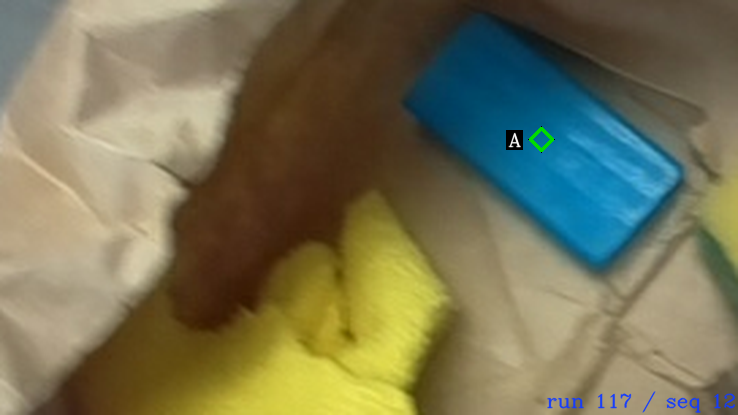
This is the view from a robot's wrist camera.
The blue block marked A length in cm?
6.2 centimeters.
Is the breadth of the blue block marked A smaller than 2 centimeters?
Nope.
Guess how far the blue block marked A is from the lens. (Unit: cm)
20.1 centimeters.
